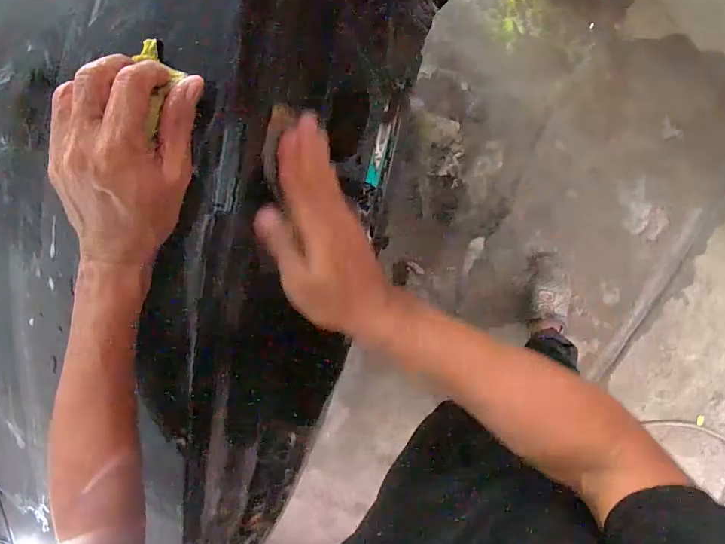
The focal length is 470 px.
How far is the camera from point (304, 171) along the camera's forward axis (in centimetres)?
35.3

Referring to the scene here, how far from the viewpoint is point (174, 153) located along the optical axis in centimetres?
25.9

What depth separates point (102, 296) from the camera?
261 millimetres

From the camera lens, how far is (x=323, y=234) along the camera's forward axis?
34.5 cm

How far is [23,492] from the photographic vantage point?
1.528 feet

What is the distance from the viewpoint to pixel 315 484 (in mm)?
1816

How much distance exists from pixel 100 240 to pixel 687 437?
1660mm

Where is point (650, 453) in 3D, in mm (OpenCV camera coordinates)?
(202, 124, 263)

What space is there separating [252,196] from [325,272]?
78 mm

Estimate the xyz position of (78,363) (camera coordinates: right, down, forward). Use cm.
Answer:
(-19.1, 5.4, 26.5)

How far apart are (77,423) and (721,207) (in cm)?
137.3

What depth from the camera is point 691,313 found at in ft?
3.46

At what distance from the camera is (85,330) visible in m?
0.26

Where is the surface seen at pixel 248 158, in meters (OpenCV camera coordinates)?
(-0.080, -0.081, 0.314)

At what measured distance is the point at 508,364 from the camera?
1.062ft

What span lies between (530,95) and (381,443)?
118.7 cm
